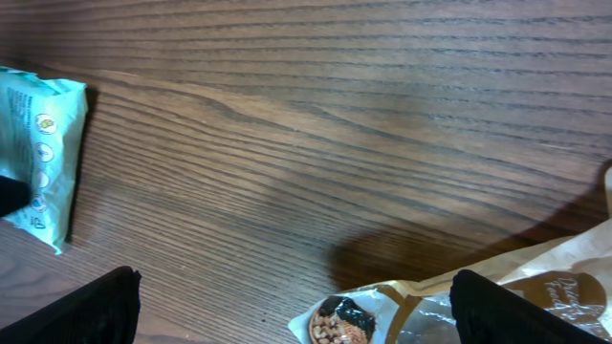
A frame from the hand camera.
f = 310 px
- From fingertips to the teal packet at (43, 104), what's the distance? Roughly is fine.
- 20 centimeters
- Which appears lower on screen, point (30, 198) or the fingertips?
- the fingertips
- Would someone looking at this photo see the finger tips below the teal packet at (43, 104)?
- yes
